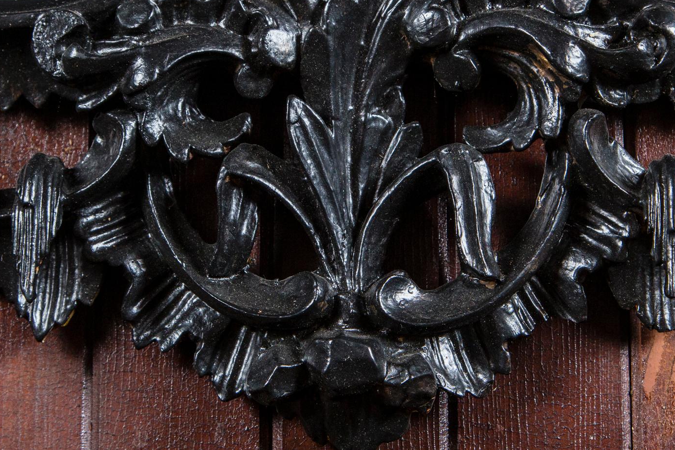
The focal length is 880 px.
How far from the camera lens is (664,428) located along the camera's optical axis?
49cm

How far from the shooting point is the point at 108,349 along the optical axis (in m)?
0.50

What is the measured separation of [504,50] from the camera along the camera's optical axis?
0.45 metres

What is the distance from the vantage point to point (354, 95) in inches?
17.6

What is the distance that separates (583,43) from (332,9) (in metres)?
0.13

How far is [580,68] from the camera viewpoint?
0.44 metres

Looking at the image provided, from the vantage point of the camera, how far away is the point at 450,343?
45 centimetres

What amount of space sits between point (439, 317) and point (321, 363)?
2.4 inches

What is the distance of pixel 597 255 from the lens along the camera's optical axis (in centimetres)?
45

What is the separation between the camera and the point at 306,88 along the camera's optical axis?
45 cm

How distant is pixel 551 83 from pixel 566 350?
148 millimetres

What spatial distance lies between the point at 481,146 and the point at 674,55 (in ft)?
0.34

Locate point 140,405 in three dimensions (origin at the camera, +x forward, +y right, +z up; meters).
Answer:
(0.50, -0.11, -0.10)

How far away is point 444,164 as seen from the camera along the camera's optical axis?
16.9 inches

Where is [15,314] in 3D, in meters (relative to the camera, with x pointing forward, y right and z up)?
(0.50, -0.18, -0.05)

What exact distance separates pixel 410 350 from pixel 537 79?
0.15 metres

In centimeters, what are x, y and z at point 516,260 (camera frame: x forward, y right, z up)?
(43, 9, -2)

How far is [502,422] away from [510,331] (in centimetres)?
6
